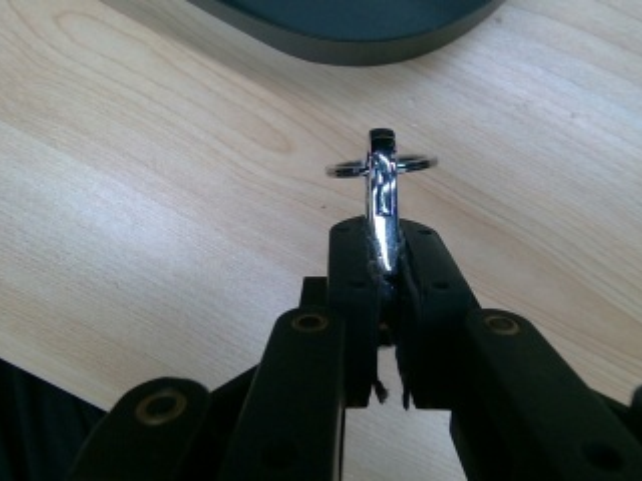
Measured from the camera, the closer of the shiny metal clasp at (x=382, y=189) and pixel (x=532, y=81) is the shiny metal clasp at (x=382, y=189).
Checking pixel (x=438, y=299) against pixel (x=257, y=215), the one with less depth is pixel (x=438, y=299).
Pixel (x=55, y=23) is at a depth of 17.4 centimetres.
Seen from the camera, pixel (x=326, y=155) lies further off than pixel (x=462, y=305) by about 9.6 centimetres.
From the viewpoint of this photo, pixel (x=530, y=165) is 16.5 centimetres away.
